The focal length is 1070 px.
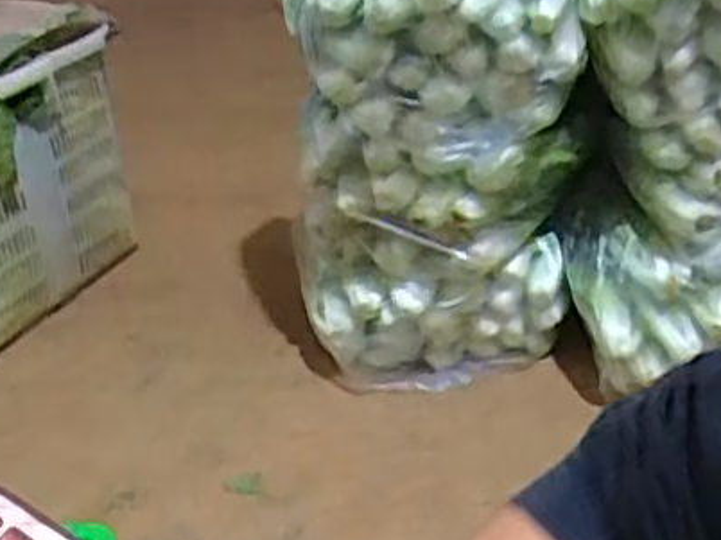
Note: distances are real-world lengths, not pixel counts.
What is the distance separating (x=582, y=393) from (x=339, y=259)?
33.9 cm

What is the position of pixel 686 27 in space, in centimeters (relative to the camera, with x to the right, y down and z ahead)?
(33.6, -25.0, 108.0)

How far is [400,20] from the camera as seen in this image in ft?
3.666

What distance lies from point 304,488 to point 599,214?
487 mm

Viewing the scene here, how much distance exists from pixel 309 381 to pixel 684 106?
58.4 cm

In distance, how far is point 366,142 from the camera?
1187mm

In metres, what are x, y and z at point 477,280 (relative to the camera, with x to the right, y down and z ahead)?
(0.135, 0.012, 1.217)

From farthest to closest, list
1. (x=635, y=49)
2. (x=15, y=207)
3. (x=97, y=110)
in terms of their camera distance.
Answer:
(x=97, y=110)
(x=15, y=207)
(x=635, y=49)

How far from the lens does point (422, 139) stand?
1156mm

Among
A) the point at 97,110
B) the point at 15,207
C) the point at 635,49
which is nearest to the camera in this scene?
the point at 635,49

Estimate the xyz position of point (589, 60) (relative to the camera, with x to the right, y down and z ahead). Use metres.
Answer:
(0.248, -0.227, 1.139)

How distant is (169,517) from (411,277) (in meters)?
0.383

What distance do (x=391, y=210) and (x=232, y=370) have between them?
1.116 ft

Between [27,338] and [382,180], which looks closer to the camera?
[382,180]

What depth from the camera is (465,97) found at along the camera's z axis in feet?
3.778

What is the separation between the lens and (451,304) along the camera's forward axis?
1.234m

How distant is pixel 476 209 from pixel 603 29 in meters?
0.234

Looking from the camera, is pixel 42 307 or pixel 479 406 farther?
pixel 42 307

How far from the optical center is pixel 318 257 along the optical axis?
128.3cm

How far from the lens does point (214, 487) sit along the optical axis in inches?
46.59

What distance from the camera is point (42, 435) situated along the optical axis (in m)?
1.275

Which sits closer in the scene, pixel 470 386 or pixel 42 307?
pixel 470 386

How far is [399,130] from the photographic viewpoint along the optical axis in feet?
3.801
